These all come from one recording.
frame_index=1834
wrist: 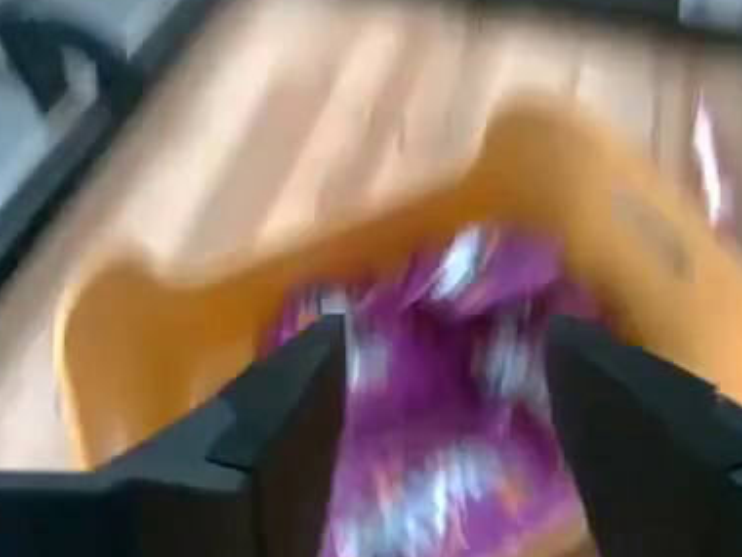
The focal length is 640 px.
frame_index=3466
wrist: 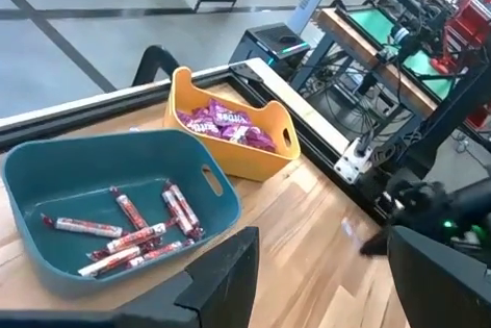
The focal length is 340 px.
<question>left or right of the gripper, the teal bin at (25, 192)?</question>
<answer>Left.</answer>
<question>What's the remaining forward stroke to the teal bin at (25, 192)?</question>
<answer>21.0 cm in the pointing direction.</answer>
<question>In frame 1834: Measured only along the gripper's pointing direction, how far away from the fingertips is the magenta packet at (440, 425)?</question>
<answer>Something like 8.0 cm.</answer>
